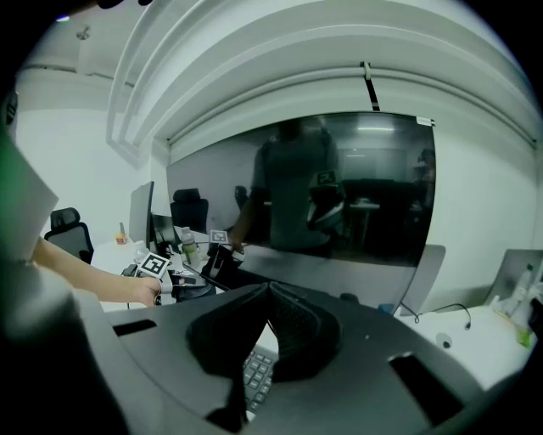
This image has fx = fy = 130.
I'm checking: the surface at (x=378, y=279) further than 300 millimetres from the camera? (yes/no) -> no
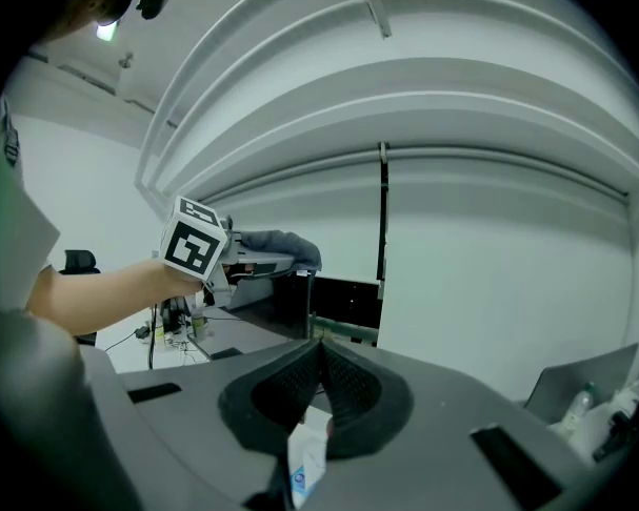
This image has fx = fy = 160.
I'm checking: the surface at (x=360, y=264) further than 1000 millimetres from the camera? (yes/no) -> no
